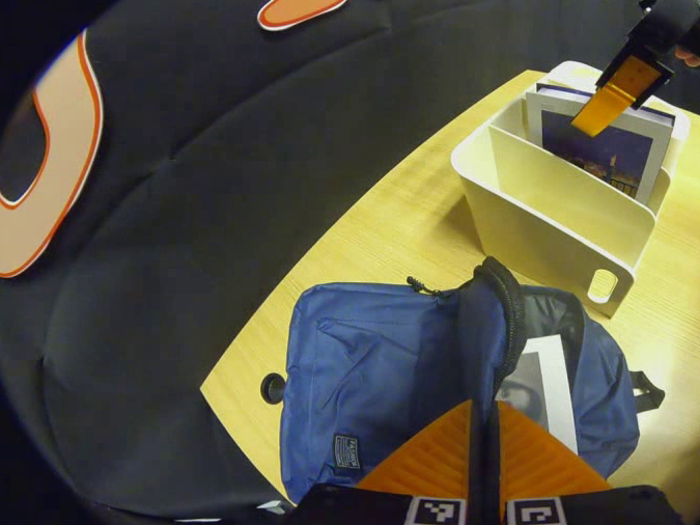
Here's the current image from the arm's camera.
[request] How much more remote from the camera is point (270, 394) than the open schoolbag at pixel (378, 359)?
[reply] 14.9 centimetres.
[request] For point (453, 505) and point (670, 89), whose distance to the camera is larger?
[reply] Point (670, 89).
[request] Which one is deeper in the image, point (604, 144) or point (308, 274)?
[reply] Point (308, 274).
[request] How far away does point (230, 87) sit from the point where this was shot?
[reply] 31.1 centimetres.
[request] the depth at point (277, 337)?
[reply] 54.1 centimetres.
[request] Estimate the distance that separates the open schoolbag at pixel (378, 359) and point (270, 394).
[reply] 25.3 centimetres.
